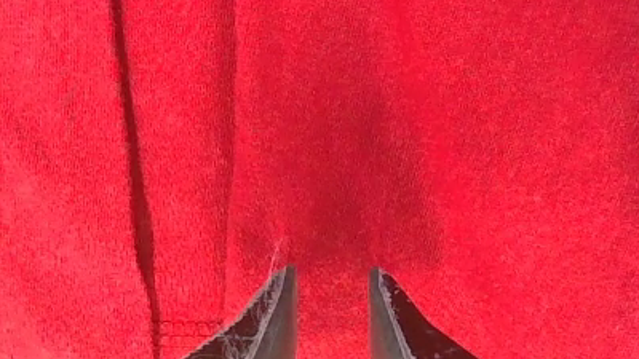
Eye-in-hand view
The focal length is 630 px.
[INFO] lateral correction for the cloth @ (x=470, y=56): Right
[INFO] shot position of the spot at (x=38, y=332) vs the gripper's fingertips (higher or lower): Lower
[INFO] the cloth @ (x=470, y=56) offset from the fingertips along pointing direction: 4 cm
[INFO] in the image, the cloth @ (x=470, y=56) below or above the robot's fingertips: Above
